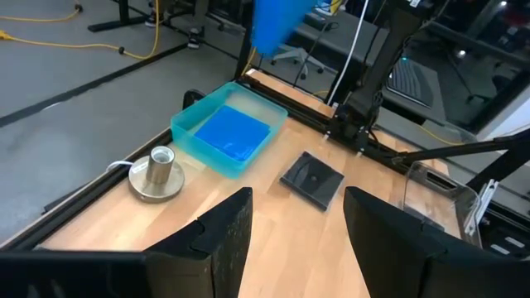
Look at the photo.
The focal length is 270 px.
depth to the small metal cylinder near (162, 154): 18.3 inches
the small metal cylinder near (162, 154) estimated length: 2.7 inches
